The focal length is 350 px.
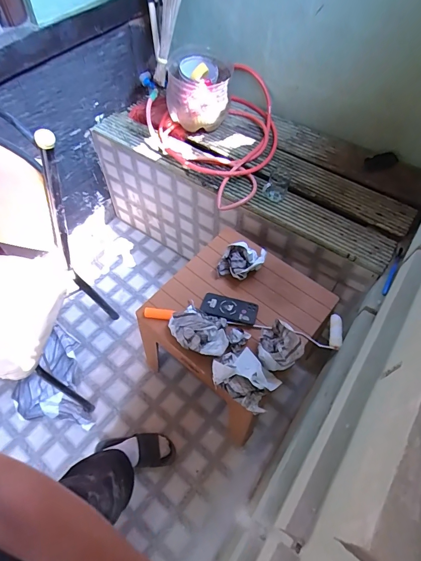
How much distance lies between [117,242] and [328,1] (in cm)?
130.9

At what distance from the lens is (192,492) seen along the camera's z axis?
1.24 meters

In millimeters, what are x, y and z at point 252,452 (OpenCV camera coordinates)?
(156, 640, 1302)

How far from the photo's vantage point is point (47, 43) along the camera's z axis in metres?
1.05

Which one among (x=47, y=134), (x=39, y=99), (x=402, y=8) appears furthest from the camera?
(x=39, y=99)

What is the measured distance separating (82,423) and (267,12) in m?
1.61

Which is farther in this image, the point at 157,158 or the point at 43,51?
the point at 157,158

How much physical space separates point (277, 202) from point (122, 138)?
0.70m

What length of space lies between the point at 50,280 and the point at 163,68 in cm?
87.9

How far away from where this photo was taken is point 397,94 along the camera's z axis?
1170 millimetres

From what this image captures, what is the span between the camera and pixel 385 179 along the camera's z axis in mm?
1225

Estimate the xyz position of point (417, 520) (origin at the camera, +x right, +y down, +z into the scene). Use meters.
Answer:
(0.154, 0.179, 0.261)

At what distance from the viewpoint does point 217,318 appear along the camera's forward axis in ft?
3.44

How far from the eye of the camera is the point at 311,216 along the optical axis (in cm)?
118.5

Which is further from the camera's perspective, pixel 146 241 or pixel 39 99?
pixel 146 241

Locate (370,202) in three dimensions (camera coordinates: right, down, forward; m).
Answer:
(0.542, -0.264, 1.186)

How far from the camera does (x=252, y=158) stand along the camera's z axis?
1.30m

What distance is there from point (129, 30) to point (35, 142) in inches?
31.64

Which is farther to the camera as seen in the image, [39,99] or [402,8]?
[39,99]

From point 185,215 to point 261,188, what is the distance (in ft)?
1.33

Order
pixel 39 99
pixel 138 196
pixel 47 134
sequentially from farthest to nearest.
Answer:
pixel 138 196 > pixel 39 99 > pixel 47 134

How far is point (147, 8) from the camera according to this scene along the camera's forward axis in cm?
120.7

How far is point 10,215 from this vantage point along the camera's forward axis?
0.98m
